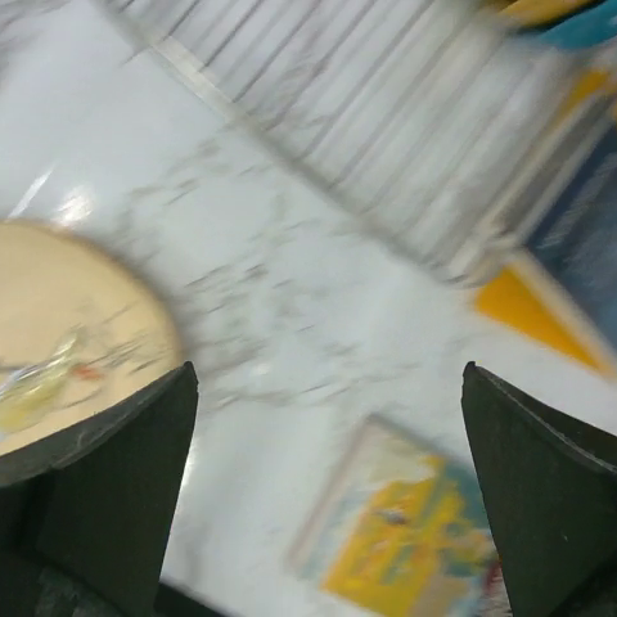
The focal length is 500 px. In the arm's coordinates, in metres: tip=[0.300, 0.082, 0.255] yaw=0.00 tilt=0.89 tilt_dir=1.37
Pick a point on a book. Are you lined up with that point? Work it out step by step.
Book: at (396, 539)
Going straight down, the gripper lands at: (257, 339)
Gap right in the image ≈ 0.101 m
Gap up in the image ≈ -0.152 m
Image right, in the arm's axes = (cos(yaw), sin(yaw)) = (cos(0.00), sin(0.00)) = (1.000, 0.000)
Image up, in the arm's axes = (-sin(yaw), cos(yaw)) = (0.000, 1.000)
Move = gap right × image right + gap up × image up = 0.101 × (1.000, 0.000) + (-0.152) × (0.000, 1.000) = (0.101, -0.152) m
New position = tip + move = (0.300, 0.082) + (0.101, -0.152) = (0.401, -0.070) m
Length of the move = √(0.101² + (-0.152)²) = 0.182 m
Lined up (within 0.02 m)? 0.182 ≥ 0.02, so no
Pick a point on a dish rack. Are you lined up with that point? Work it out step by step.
Dish rack: at (410, 109)
Going straight down, the gripper lands at: (257, 339)
Gap right in the image ≈ 0.118 m
Gap up in the image ≈ 0.177 m
Image right, in the arm's axes = (cos(yaw), sin(yaw)) = (cos(0.00), sin(0.00)) = (1.000, 0.000)
Image up, in the arm's axes = (-sin(yaw), cos(yaw)) = (0.000, 1.000)
Move = gap right × image right + gap up × image up = 0.118 × (1.000, 0.000) + 0.177 × (0.000, 1.000) = (0.118, 0.177) m
New position = tip + move = (0.300, 0.082) + (0.118, 0.177) = (0.418, 0.259) m
Length of the move = √(0.118² + 0.177²) = 0.213 m
Lined up (within 0.02 m)? 0.213 ≥ 0.02, so no
